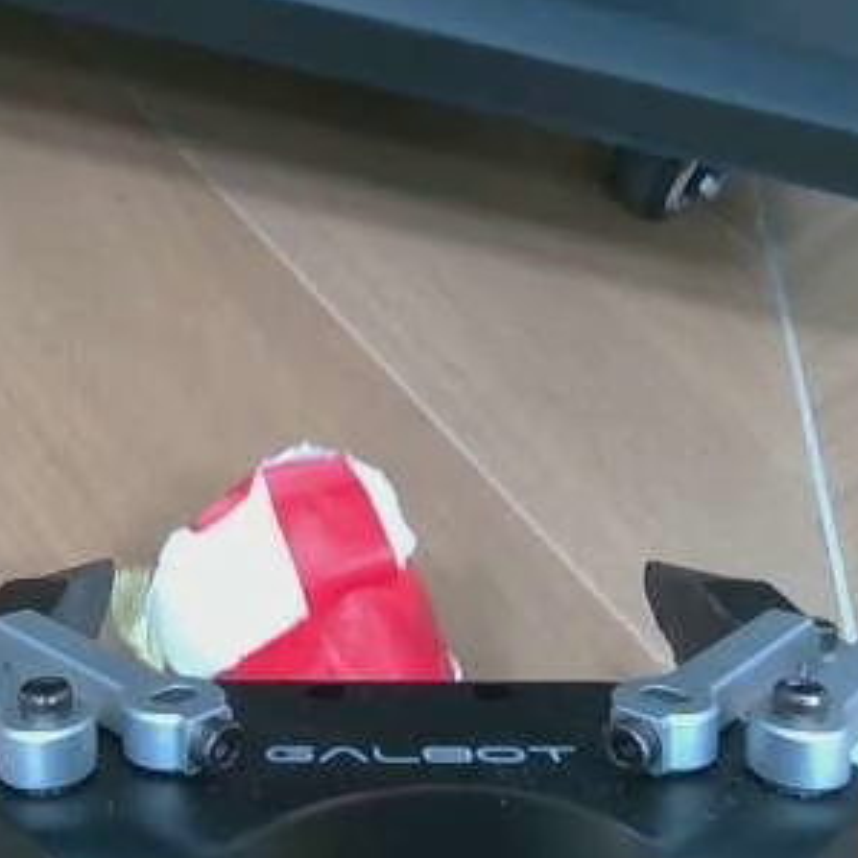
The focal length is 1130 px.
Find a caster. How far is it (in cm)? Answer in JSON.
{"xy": [657, 188], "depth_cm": 35.4}
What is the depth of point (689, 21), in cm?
28.9
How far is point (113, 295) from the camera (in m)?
0.316
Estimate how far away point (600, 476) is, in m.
0.299
